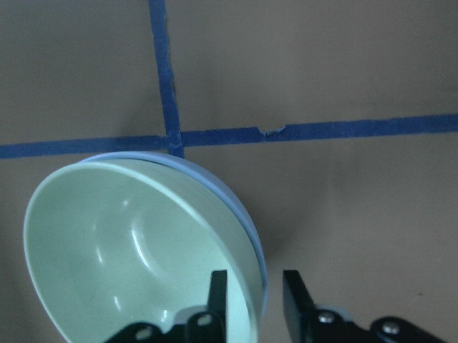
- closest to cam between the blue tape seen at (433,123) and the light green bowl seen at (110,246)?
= blue tape
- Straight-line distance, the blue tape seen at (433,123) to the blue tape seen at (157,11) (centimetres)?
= 16.9
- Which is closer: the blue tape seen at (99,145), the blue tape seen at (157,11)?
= blue tape seen at (157,11)
